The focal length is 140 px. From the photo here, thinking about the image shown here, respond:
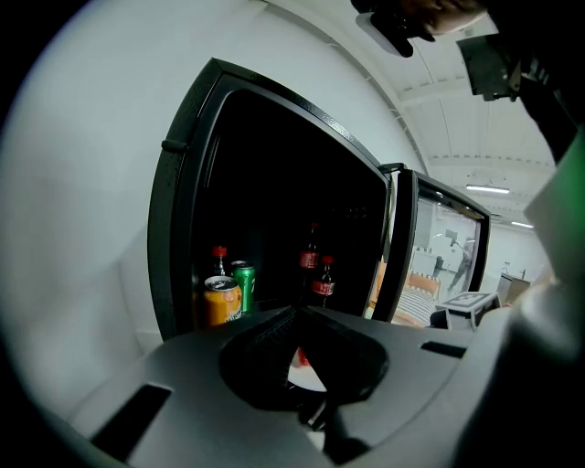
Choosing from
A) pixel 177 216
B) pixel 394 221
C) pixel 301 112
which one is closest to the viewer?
pixel 177 216

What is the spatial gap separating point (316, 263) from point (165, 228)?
0.329 m

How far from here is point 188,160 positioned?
3.27 inches

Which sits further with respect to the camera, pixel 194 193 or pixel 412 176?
pixel 412 176

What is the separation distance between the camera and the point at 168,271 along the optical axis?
8.5cm

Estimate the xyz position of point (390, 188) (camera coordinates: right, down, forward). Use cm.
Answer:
(22.4, -10.5, 27.0)

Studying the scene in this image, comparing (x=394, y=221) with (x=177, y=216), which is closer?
(x=177, y=216)

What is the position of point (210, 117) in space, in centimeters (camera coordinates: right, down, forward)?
(-6.8, -9.7, 8.4)

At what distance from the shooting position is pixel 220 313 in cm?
17.1

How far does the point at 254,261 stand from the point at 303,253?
0.134 m

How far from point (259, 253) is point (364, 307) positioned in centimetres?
30.5

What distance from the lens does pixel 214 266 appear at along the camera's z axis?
24.1 centimetres

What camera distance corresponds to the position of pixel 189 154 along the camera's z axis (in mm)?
83

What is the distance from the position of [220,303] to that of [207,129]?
205 millimetres

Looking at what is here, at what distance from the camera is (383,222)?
0.266 m

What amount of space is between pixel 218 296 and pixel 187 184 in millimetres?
156

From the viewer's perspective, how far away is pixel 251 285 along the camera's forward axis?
0.305m

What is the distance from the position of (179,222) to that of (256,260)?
291 millimetres

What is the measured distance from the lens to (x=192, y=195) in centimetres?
9.0

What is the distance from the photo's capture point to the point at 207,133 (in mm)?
86

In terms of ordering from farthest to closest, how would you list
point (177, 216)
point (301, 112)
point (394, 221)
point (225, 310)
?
point (394, 221) → point (225, 310) → point (301, 112) → point (177, 216)

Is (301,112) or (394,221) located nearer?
(301,112)

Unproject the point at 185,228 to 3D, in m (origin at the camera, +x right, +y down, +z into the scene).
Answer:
(-0.083, -0.004, 0.090)
